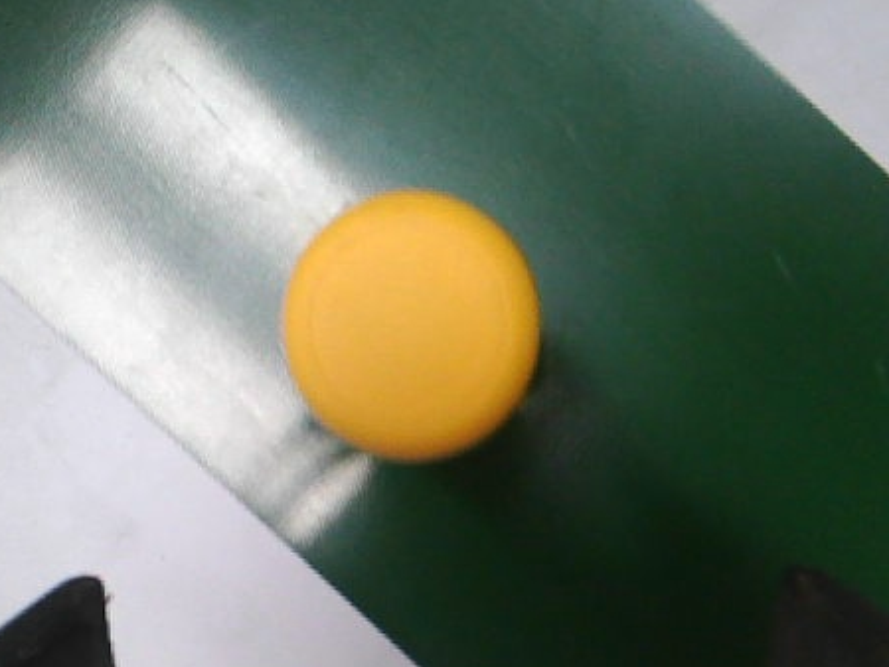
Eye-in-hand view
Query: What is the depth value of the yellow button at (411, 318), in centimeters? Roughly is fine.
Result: 11cm.
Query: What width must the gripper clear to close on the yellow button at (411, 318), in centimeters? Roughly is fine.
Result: Just about 3cm.
